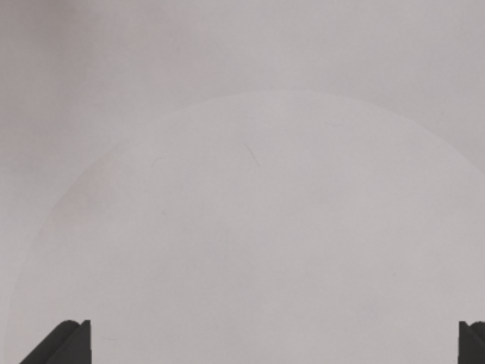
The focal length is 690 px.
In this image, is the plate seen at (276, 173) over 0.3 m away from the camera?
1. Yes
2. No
2
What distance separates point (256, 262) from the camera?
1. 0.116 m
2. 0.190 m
2
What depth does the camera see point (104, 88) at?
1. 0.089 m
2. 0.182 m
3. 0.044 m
2
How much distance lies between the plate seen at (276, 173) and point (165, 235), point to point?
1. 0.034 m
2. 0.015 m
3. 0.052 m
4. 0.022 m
1
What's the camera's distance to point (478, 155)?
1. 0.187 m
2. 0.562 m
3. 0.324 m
1
